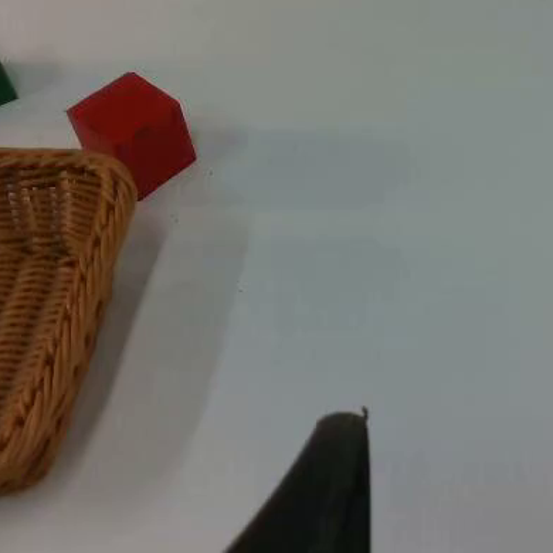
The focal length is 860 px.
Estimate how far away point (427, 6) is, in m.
0.657
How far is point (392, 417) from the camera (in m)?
0.430
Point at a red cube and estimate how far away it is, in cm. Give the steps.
Position in the image: (132, 133)
Endpoints: (102, 87), (170, 177)
Span in pixels = sqrt((170 - 102)^2 + (177 - 87)^2) = 113 px
Actual span: about 6.7 cm
Depth = focal length * actual span / span in pixels = 860 * 6.7 / 113 = 51.0 cm
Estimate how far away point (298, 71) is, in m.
0.613
